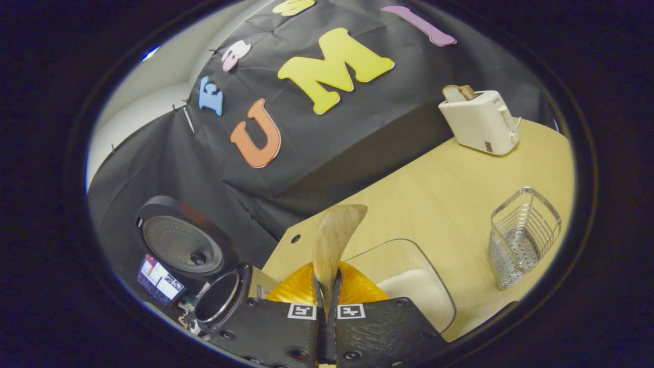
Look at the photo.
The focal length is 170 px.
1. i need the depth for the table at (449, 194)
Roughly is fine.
roughly 12 inches
